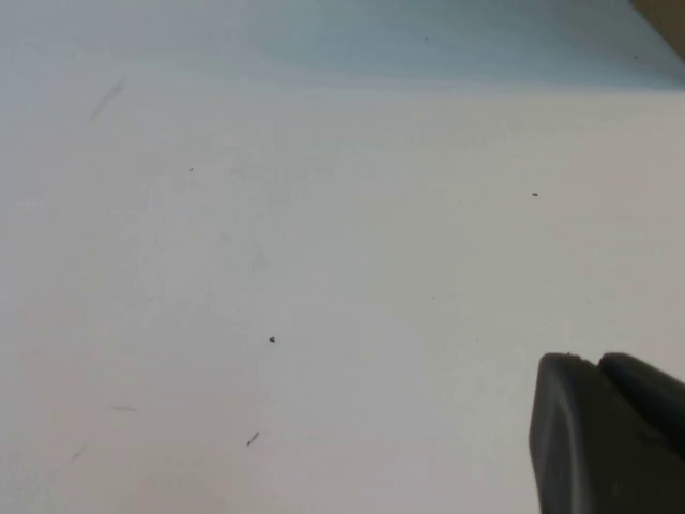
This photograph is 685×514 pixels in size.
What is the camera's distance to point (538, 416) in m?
0.115

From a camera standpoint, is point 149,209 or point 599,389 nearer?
point 599,389

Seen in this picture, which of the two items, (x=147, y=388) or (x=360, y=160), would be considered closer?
(x=147, y=388)

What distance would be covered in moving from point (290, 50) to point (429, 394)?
30.2 centimetres

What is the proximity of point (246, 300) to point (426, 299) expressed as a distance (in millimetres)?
81

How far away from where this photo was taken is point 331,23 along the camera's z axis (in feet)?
1.620

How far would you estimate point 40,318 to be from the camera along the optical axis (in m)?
0.296

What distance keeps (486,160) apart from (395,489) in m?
0.198

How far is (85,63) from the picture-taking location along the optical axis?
46.7 centimetres

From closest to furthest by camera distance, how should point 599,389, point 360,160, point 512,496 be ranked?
point 599,389, point 512,496, point 360,160

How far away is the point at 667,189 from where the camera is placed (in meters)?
0.328

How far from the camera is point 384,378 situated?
0.852ft

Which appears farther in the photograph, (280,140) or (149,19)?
(149,19)

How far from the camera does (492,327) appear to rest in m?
0.274

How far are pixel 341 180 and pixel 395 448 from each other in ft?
0.533

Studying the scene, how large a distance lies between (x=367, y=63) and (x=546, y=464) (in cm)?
37.9

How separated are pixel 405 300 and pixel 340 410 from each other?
0.062 meters

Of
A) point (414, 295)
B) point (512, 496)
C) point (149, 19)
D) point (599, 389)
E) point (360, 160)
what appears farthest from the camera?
point (149, 19)

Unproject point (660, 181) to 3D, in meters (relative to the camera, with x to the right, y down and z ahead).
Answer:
(0.165, -0.043, 0.333)

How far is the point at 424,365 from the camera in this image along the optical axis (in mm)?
262

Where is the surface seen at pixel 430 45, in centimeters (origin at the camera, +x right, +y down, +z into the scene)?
(6.7, -15.5, 45.8)

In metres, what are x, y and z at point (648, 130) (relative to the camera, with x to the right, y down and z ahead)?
(0.176, -0.076, 0.368)

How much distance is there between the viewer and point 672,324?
263mm
